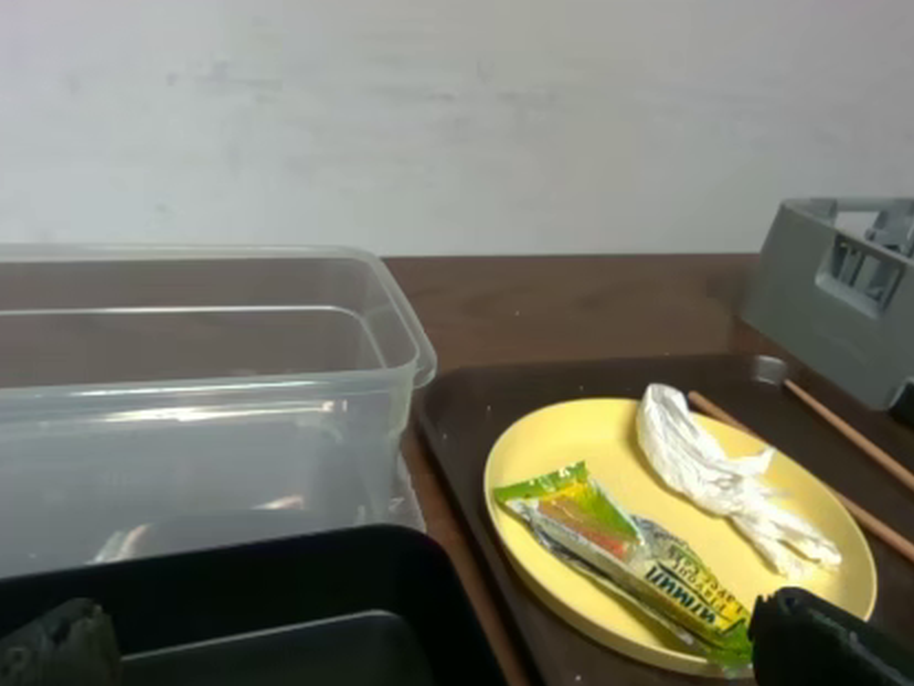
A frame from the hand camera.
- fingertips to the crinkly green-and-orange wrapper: 25 centimeters
